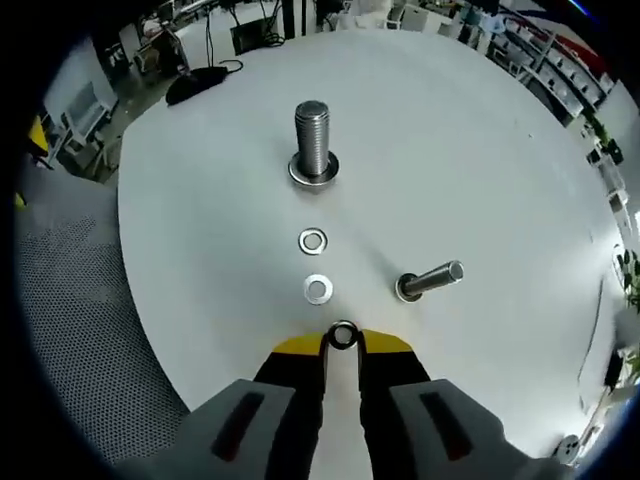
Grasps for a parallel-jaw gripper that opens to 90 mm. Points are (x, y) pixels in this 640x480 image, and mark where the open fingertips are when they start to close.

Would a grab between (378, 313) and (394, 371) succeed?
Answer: No

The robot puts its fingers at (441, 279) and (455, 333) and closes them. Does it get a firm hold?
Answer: No

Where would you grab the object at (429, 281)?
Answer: [[414, 255], [433, 310]]

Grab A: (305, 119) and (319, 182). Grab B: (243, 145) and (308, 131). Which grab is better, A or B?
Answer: A

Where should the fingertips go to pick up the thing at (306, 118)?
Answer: [[277, 150], [346, 143]]

